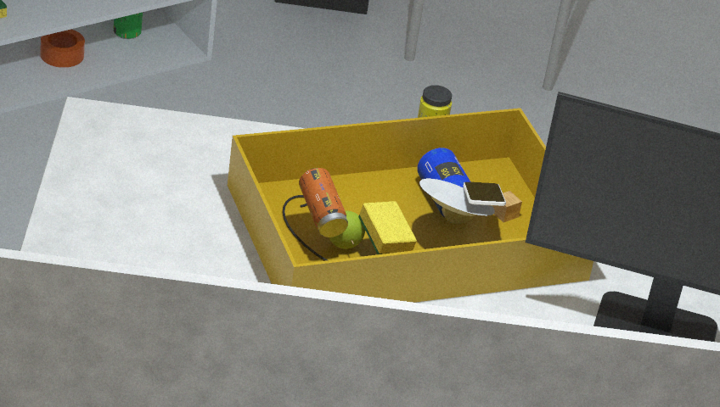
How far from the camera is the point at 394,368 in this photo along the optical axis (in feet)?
10.334

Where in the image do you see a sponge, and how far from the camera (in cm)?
(386, 227), 379.4 cm

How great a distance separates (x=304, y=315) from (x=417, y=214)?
92.3 centimetres

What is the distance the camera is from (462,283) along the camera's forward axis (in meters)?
3.789

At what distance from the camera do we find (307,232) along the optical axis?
12.795 ft

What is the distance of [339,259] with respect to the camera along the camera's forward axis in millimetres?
3848

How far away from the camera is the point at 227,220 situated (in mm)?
3905

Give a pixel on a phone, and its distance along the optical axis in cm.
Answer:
[484,193], 386.2 cm

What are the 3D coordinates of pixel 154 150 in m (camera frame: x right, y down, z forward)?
(-0.405, -0.105, 4.053)

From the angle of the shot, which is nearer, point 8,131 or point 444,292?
point 444,292

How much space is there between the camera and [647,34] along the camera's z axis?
19.014ft

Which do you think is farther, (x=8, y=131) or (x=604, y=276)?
(x=8, y=131)

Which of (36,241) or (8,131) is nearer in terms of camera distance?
(36,241)

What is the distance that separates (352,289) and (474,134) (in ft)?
1.809

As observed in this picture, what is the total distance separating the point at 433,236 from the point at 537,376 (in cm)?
82.9

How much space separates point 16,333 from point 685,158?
3.909ft

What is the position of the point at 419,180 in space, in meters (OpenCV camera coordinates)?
(0.117, -0.046, 4.077)

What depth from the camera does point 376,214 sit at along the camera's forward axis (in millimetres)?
3814

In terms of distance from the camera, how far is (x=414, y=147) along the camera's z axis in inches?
160.60
